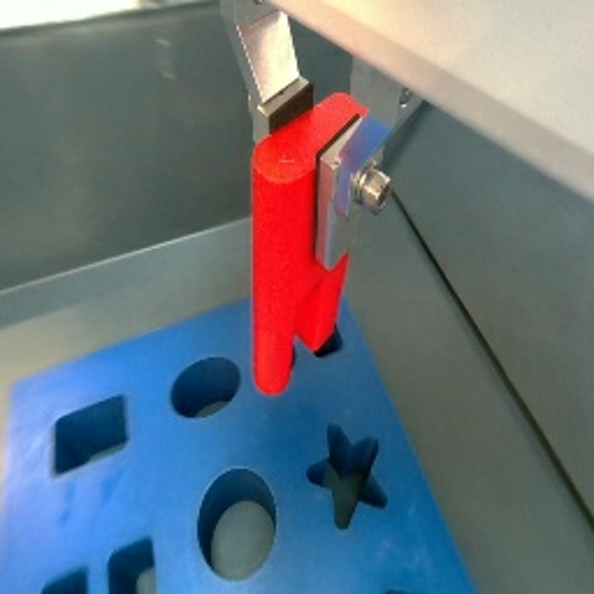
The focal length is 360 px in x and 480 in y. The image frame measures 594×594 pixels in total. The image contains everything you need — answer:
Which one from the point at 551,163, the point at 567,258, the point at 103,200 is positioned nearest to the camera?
the point at 551,163

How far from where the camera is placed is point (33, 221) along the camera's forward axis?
1.021 ft

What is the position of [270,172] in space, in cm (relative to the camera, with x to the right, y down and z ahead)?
(-0.6, -3.0, 11.7)

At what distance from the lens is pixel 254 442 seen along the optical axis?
0.711 feet

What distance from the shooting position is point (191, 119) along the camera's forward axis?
0.321m

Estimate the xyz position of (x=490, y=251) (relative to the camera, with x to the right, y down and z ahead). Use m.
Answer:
(0.175, -0.030, 0.314)

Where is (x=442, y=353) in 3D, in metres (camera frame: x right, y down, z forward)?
(0.129, 0.037, 0.308)

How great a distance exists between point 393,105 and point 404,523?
0.558ft

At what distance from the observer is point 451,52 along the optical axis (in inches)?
2.60

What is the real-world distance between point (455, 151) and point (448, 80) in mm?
319

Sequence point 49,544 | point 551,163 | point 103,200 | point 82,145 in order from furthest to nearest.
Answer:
point 103,200
point 82,145
point 49,544
point 551,163

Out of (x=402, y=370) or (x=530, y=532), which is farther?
(x=402, y=370)

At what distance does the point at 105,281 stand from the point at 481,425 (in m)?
0.336

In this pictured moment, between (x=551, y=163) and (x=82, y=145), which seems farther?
(x=82, y=145)

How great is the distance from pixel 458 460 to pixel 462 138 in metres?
0.223

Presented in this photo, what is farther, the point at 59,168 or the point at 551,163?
the point at 59,168

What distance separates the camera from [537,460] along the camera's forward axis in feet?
0.873

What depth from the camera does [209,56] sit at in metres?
0.304

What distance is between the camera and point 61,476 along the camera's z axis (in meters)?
0.203

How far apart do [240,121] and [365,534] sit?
0.275 meters

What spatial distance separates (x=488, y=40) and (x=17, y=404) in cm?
27.3

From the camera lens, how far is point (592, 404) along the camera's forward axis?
24.9cm

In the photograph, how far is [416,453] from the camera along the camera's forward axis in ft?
0.873
